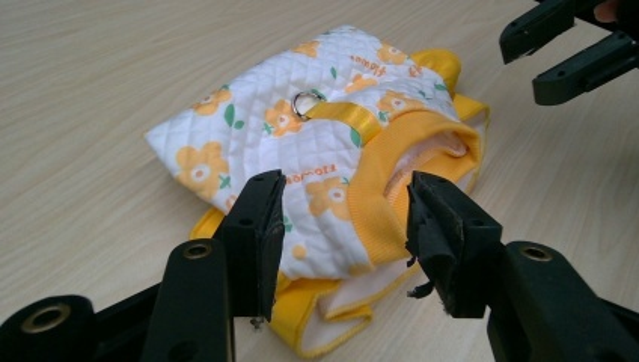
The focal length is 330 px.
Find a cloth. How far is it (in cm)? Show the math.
Location: (386, 130)
Opposite edges: (269, 59), (405, 276)
Apparent size = √((405 - 269)² + (276 - 59)²) = 256 px
True size ≈ 16.2 cm
Distance from the camera = focal length · true size / apparent size = 330 · 16.2 / 256 = 20.9 cm
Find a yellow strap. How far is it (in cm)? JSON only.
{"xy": [348, 113], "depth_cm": 19.4}
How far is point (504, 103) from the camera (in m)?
0.29
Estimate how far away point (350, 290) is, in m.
0.16
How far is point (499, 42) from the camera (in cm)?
19.1
